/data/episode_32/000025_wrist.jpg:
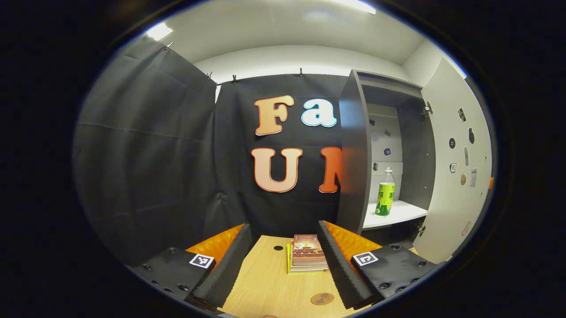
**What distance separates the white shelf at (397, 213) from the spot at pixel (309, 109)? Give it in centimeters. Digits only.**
83.8

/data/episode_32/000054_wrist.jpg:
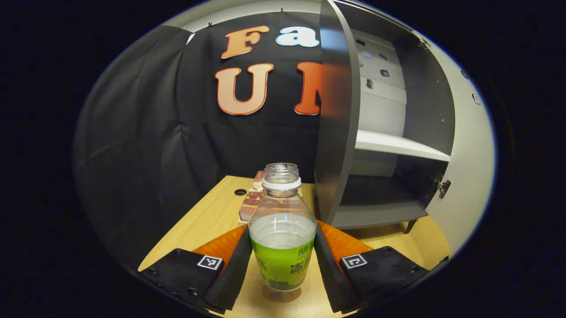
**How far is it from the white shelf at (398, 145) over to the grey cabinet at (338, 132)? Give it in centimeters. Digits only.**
11.9

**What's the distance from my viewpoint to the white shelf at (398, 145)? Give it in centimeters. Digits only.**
18.7

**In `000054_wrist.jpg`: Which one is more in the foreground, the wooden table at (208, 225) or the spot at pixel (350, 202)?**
spot at pixel (350, 202)

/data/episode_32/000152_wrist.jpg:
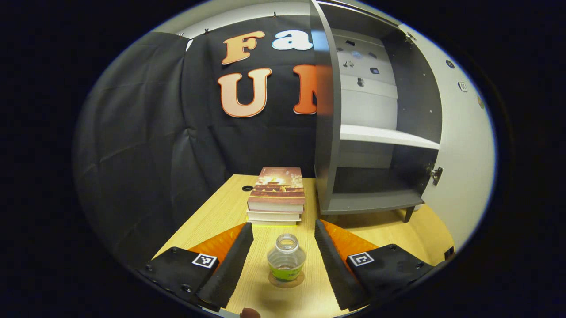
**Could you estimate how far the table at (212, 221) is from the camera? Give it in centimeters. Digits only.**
44.1

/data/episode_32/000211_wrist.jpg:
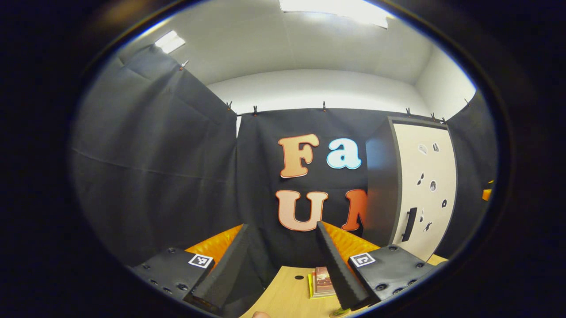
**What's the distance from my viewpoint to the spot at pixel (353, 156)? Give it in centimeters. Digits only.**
83.8

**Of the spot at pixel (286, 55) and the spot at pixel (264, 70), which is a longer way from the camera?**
spot at pixel (264, 70)

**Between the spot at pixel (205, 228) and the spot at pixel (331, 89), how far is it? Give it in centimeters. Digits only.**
200.4

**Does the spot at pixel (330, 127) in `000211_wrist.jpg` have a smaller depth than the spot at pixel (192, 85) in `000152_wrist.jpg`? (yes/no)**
No.

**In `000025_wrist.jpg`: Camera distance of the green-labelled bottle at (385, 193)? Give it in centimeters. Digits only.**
37.4

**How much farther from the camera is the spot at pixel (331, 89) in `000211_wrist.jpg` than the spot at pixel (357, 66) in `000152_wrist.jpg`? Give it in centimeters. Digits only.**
115.4

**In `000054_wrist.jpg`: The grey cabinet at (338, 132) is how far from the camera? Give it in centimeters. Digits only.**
24.5

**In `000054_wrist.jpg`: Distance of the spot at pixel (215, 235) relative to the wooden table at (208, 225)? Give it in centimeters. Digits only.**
5.9

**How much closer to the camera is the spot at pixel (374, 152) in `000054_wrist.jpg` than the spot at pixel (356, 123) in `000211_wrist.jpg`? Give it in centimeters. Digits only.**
45.7

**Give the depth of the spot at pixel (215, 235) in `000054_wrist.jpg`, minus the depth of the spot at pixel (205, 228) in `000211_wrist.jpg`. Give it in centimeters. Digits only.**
-20.3

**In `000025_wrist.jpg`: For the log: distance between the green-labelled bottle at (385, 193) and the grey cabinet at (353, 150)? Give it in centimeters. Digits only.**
22.5

